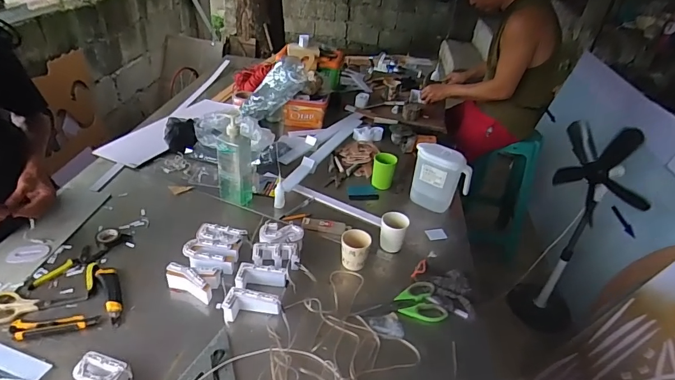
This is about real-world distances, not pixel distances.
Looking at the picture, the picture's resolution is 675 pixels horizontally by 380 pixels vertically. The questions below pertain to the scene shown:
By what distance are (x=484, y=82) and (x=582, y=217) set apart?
779mm

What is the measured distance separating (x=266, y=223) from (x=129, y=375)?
18.85 inches

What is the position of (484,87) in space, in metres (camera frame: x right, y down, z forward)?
(0.730, -0.508, 2.012)

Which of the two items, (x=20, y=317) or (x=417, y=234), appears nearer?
(x=20, y=317)

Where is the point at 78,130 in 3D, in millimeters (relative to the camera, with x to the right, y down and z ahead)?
(-1397, -322, 2190)

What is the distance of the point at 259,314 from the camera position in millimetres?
896

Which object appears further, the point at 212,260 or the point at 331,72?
the point at 331,72

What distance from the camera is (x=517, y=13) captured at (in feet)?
5.942

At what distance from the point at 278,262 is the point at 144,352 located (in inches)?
13.25

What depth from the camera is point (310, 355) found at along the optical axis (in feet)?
2.687

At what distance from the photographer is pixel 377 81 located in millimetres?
2302

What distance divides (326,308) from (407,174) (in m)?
0.822

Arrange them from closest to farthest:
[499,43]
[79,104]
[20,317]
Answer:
1. [20,317]
2. [499,43]
3. [79,104]

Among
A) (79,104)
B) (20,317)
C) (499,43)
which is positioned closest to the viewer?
(20,317)

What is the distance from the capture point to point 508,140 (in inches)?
87.46

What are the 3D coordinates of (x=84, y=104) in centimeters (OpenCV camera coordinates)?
(-141.2, -47.8, 226.8)

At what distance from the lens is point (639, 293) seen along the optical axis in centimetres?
150.6

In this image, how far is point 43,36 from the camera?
214.5 cm

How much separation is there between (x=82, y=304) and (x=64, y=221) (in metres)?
0.332

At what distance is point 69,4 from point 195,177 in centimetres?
165.0

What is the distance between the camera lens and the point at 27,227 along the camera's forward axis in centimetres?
104.1

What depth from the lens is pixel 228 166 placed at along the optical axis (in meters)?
1.181

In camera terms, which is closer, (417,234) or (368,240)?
(368,240)
